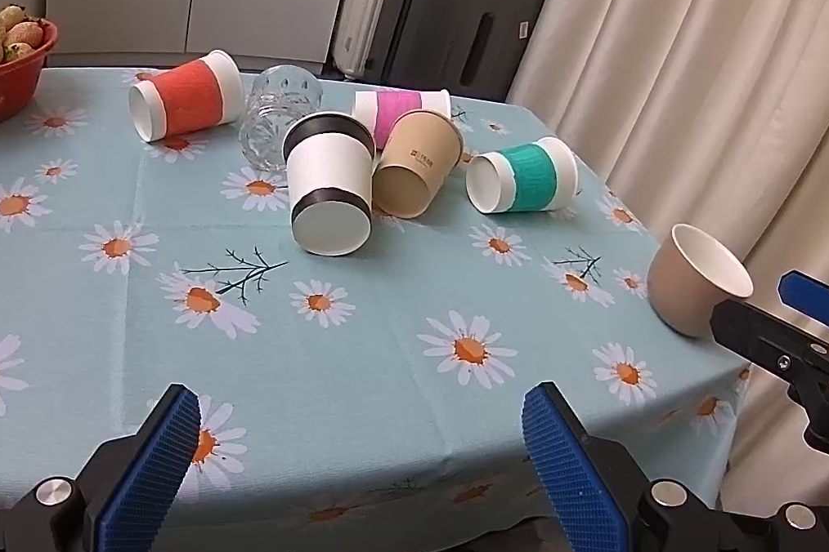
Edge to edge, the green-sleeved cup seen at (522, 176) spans 6.3 centimetres.
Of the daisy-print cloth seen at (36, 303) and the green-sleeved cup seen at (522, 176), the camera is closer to the daisy-print cloth.
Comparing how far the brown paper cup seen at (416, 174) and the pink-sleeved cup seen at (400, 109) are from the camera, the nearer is the brown paper cup.
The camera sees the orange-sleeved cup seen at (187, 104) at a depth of 40.3 centimetres.
